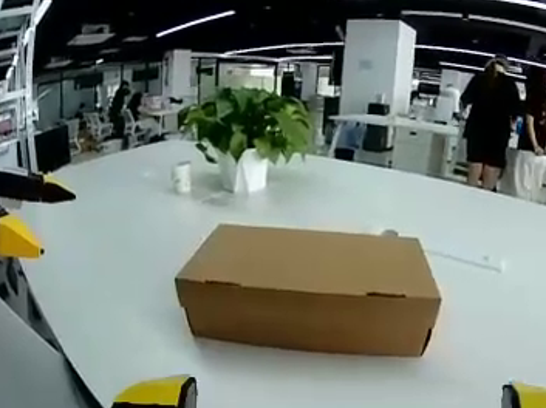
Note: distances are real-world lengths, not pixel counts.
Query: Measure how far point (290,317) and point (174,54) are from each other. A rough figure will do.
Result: Roughly 672 cm
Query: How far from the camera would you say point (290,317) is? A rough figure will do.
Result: Roughly 35 cm
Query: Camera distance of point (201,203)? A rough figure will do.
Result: Roughly 88 cm
